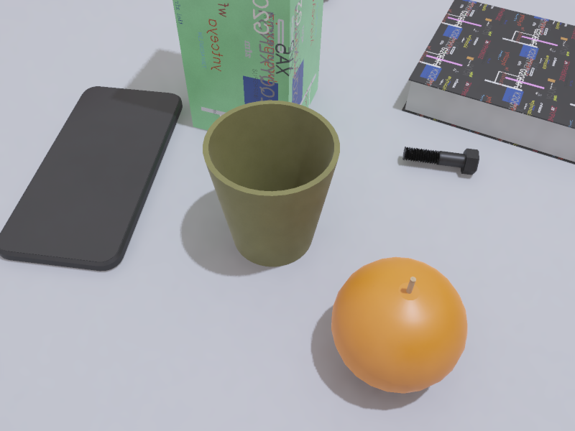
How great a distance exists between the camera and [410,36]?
0.480m

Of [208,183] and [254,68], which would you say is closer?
[254,68]

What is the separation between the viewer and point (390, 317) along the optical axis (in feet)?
0.785

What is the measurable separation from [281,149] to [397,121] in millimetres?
126

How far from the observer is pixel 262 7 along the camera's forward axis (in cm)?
30.8

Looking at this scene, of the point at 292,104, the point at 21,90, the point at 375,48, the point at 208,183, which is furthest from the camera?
the point at 375,48

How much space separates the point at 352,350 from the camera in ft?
0.817

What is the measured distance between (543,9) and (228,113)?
0.373 metres

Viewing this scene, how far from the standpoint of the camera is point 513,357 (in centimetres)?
29.0

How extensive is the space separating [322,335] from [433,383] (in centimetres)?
6.8

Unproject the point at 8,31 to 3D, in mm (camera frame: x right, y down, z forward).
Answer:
(-245, -161, 478)

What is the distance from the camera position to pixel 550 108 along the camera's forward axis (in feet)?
1.229

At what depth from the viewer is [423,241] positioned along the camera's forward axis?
1.108 ft

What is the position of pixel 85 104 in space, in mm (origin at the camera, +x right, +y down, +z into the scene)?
(-150, -83, 405)

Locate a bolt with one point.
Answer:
(445, 158)

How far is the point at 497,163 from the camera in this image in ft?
1.252

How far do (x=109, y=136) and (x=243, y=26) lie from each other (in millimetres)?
129

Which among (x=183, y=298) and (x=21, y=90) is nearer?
(x=183, y=298)
